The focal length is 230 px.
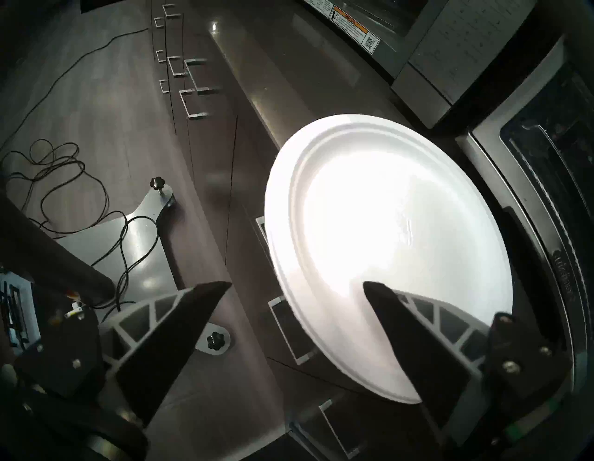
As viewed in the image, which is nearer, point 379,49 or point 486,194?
point 486,194

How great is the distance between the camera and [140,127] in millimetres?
1140

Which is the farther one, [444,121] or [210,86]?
[210,86]

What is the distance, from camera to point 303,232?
6.16 inches

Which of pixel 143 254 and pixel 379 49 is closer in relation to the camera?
pixel 379 49

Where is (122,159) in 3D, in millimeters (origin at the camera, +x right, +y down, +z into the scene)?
(-869, -336, 1033)

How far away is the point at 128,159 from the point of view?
1.042 metres

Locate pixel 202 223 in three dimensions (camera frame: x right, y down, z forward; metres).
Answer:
(-0.414, -0.008, 1.001)

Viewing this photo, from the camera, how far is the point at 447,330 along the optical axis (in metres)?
0.067

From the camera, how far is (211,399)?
0.734m

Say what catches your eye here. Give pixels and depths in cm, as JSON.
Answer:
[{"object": "plate", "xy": [385, 224], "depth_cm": 19.0}]

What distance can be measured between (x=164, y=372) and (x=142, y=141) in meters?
1.375

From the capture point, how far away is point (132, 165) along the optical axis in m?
1.035

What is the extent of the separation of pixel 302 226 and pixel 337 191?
0.173ft

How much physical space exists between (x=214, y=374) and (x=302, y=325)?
877mm

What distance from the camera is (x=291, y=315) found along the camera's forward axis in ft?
1.058

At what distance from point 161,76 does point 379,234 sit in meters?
1.298

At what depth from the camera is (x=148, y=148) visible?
43.22 inches
